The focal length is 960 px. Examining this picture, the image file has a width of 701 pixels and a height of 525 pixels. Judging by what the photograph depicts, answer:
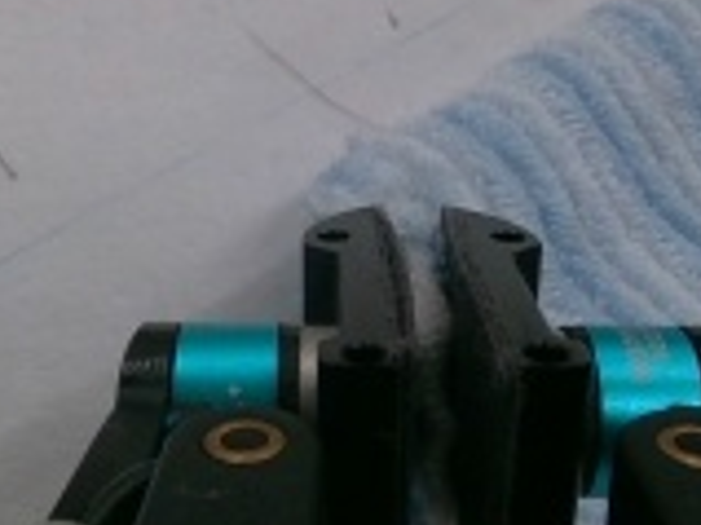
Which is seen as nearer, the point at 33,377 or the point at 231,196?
the point at 33,377

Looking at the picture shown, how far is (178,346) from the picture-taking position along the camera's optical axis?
8.2cm

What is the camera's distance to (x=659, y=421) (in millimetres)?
75

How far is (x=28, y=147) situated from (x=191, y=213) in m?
0.02

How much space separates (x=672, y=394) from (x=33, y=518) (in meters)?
0.06

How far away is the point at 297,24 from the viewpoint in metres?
0.15

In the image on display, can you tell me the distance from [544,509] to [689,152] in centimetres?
8.0

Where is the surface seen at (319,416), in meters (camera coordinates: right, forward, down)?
(-0.003, 0.078, 0.012)

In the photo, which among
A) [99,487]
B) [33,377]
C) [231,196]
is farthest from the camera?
[231,196]

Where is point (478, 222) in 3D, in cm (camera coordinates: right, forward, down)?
(1.3, 10.1, -0.4)

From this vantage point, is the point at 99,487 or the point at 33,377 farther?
the point at 33,377

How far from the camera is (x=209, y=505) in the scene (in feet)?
0.21

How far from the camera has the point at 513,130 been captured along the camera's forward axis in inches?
4.99

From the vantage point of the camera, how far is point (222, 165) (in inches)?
5.06

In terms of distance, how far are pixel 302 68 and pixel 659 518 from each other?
9.4 cm

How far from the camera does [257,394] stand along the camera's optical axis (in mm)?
81

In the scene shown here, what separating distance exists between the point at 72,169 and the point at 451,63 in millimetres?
62

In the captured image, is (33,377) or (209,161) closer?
(33,377)

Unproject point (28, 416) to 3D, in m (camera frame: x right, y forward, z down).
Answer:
(-0.035, 0.104, 0.017)

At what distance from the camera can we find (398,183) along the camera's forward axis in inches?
4.51

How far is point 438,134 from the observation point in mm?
123

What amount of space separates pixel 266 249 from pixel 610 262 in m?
0.04

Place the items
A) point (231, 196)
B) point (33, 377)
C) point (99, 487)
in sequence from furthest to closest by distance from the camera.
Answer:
point (231, 196)
point (33, 377)
point (99, 487)
